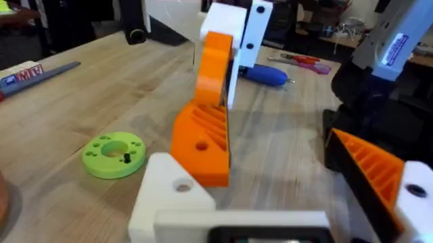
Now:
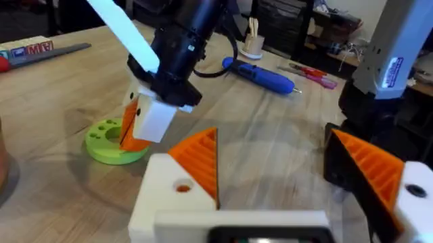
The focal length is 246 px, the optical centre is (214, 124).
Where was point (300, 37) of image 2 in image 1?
[289, 25]
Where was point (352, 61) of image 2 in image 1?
[346, 41]
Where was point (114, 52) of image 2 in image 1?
[105, 66]
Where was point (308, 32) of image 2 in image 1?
[298, 19]
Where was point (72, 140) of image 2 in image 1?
[70, 161]
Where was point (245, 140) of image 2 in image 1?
[243, 139]
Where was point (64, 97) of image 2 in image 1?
[59, 119]
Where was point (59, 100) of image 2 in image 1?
[54, 123]
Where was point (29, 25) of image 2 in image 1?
[22, 49]
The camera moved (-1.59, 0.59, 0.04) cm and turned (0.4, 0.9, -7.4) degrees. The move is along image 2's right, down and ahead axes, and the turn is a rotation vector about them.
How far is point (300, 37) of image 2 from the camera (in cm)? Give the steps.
Same point in image 1: (289, 25)
Lens distortion: small
With the camera's turn undone = (289, 25) rotated by (-0.4, -0.9, 7.4) degrees = (297, 38)
Disparity in x = 297 - 300 = -3 px, too small to triangulate
Estimated depth: about 163.7 cm
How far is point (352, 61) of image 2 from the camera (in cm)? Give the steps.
Same point in image 1: (346, 41)
Lens distortion: small
With the camera's turn undone = (346, 41) rotated by (-0.4, -0.9, 7.4) degrees = (350, 61)
Disparity in x = 350 - 352 = -2 px, too small to triangulate
Estimated depth: about 181.7 cm
